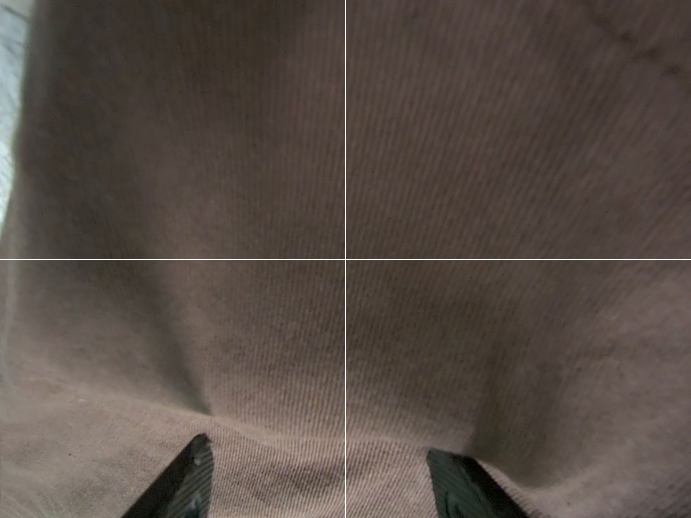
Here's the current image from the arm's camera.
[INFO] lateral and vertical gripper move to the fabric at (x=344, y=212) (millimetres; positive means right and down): [7, -66]
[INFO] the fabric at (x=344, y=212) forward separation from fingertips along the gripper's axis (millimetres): 10
